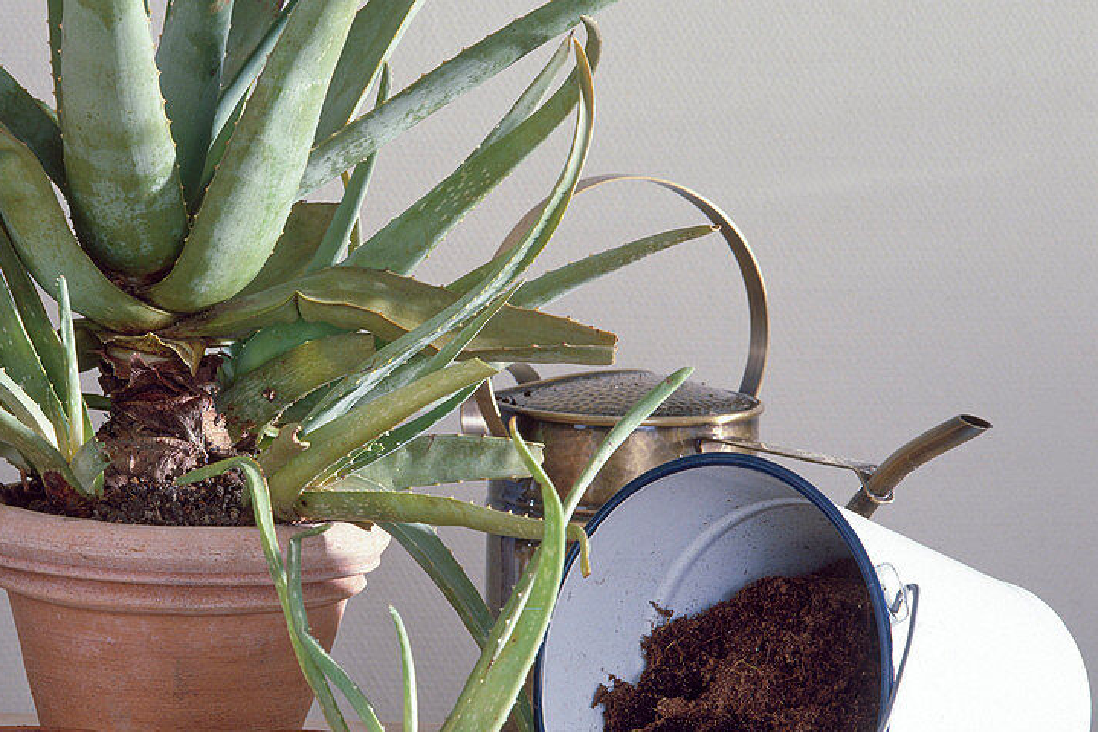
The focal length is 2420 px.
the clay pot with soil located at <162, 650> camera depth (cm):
126.7
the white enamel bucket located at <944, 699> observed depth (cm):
122.4
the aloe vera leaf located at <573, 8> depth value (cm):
130.7
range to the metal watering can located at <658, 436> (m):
1.482
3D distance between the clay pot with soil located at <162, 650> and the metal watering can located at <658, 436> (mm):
376
